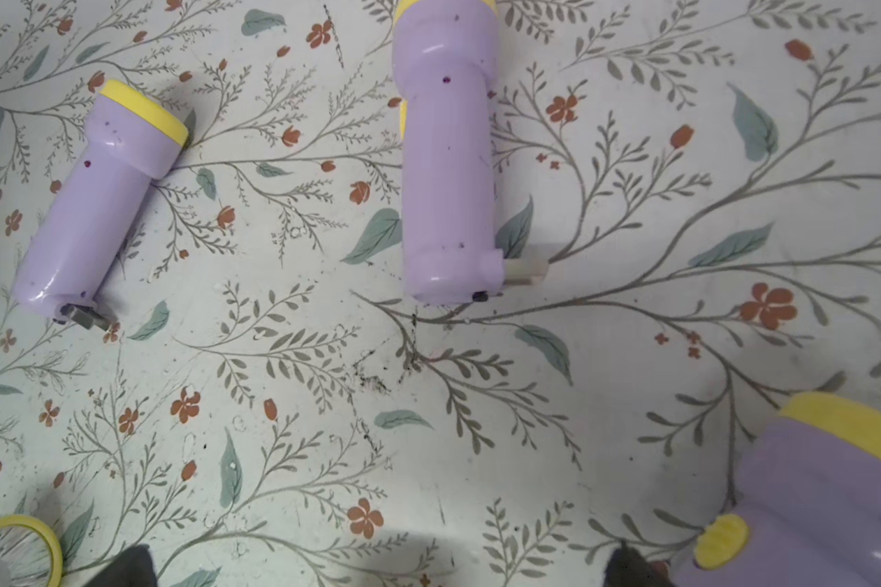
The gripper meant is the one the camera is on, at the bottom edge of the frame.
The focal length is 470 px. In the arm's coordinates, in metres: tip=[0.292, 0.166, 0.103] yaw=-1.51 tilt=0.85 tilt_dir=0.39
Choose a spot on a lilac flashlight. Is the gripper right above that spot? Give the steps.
Lilac flashlight: at (137, 135)
Spot straight below the gripper: (467, 535)
Offset right in the picture ≈ -0.155 m
Offset up in the picture ≈ 0.176 m
Picture right, in the arm's axes = (cos(yaw), sin(yaw)) = (cos(-1.51), sin(-1.51)) = (0.061, -0.998)
Picture up, in the arm's axes = (-sin(yaw), cos(yaw)) = (0.998, 0.061)
Move = offset right · picture right + offset up · picture up = -0.155 · (0.061, -0.998) + 0.176 · (0.998, 0.061) = (0.166, 0.165) m
New position = tip + move = (0.292, 0.166) + (0.166, 0.165) = (0.458, 0.331) m
Length of the move = √(0.166² + 0.165²) = 0.234 m
Lined up (within 0.02 m)? 0.234 ≥ 0.02, so no
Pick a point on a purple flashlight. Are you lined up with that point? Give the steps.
Purple flashlight: at (444, 47)
Spot straight below the gripper: (467, 535)
Offset right in the picture ≈ 0.008 m (measured in the arm's xy plane; from this camera angle, the point appears left of the landing spot)
Offset up in the picture ≈ 0.170 m
Picture right, in the arm's axes = (cos(yaw), sin(yaw)) = (cos(-1.51), sin(-1.51)) = (0.061, -0.998)
Picture up, in the arm's axes = (-sin(yaw), cos(yaw)) = (0.998, 0.061)
Move = offset right · picture right + offset up · picture up = 0.008 · (0.061, -0.998) + 0.170 · (0.998, 0.061) = (0.170, 0.002) m
New position = tip + move = (0.292, 0.166) + (0.170, 0.002) = (0.462, 0.168) m
Length of the move = √(0.170² + 0.002²) = 0.170 m
Lined up (within 0.02 m)? 0.170 ≥ 0.02, so no
